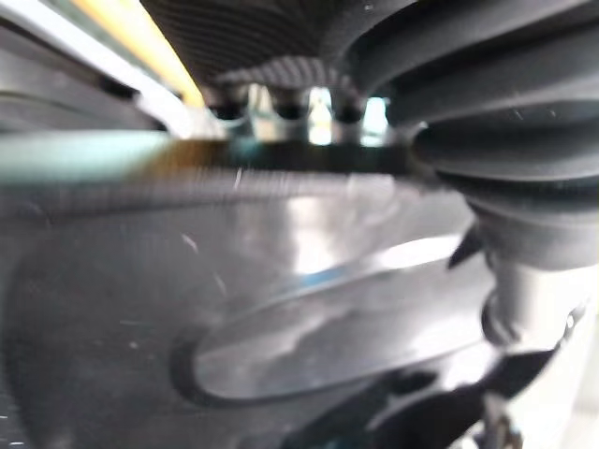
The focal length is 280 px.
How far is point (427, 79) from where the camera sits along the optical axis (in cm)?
6.1

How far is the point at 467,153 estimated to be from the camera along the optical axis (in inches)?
2.58

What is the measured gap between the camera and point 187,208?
3.70 inches

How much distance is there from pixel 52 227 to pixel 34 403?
0.220 feet

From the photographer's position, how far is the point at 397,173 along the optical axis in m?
0.086

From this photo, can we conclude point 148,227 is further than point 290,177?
Yes

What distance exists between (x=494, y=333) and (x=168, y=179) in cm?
19.3

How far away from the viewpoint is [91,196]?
3.18 inches

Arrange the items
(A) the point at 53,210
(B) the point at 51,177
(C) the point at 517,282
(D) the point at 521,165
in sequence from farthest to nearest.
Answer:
1. (C) the point at 517,282
2. (B) the point at 51,177
3. (A) the point at 53,210
4. (D) the point at 521,165

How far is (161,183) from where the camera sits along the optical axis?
0.076m

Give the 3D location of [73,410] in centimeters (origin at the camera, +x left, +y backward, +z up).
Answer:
(8.9, -10.7, -6.7)

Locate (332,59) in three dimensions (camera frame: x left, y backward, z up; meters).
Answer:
(-0.006, -0.069, 0.042)

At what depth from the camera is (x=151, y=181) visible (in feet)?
0.258

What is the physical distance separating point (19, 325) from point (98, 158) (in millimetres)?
53

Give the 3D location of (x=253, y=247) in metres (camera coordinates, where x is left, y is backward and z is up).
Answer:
(0.031, -0.159, -0.008)

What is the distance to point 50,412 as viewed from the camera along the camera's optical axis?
102 mm

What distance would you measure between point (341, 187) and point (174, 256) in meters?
0.066

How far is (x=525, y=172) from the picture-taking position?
57 mm

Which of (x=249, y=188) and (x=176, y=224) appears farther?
(x=176, y=224)

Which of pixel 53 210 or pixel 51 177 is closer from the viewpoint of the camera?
pixel 53 210

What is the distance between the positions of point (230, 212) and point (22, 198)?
0.078 meters

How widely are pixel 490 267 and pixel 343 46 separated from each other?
5.02 inches

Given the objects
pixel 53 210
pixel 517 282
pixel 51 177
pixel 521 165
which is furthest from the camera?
pixel 517 282
